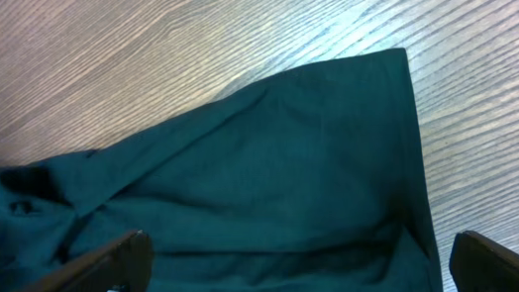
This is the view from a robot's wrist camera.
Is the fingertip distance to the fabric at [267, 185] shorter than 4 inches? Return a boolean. False
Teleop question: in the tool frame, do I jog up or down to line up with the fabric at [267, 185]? Down
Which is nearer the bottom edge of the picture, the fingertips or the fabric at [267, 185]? The fingertips
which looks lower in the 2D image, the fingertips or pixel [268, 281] Pixel [268, 281]
